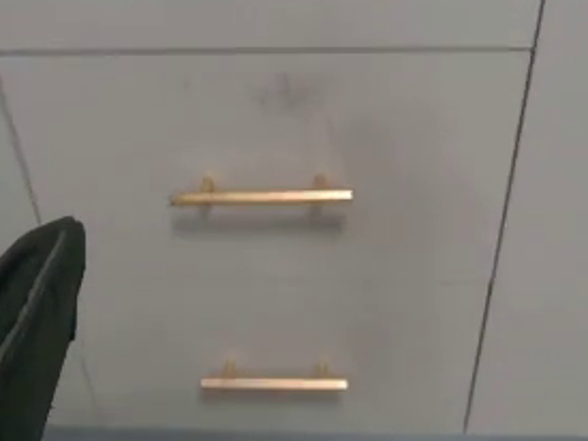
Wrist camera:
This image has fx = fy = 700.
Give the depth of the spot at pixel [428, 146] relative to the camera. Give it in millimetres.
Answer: 556
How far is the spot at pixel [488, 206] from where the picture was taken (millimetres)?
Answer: 587
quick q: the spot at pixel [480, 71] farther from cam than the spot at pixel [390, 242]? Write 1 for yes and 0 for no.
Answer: 0
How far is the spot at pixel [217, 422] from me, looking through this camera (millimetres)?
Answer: 792
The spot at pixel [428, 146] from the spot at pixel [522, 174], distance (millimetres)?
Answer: 83
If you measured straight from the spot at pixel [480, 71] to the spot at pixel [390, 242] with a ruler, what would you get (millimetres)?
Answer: 172
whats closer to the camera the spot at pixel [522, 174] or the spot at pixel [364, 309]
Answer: spot at pixel [522, 174]
